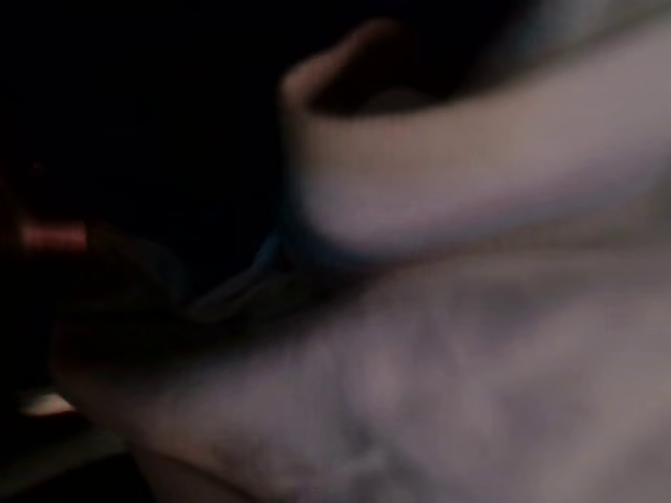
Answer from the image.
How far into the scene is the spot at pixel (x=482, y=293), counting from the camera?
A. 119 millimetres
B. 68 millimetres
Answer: B
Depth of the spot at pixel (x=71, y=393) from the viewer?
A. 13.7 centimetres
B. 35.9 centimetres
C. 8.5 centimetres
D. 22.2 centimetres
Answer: C
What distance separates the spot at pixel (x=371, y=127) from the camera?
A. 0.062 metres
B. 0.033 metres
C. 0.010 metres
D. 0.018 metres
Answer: A
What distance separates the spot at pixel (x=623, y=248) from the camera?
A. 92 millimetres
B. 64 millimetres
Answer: B
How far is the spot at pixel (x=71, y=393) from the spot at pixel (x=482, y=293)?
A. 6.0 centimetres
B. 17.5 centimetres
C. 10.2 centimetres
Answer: C
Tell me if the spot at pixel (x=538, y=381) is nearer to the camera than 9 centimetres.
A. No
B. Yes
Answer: B
